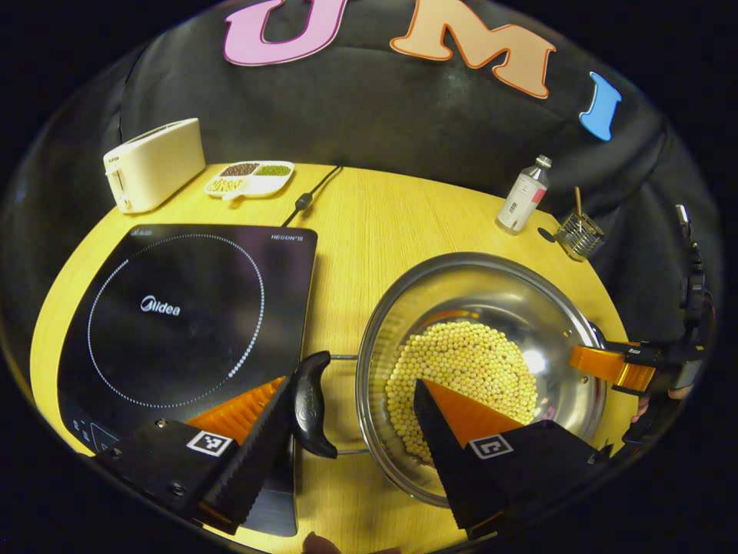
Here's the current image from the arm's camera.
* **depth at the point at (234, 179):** 36 centimeters.
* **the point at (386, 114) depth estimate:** 37 centimeters.
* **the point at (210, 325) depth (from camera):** 15 centimeters.
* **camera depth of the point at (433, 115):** 37 centimeters.
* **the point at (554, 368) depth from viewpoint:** 19 centimeters.
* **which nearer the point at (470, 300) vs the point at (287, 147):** The point at (470, 300).
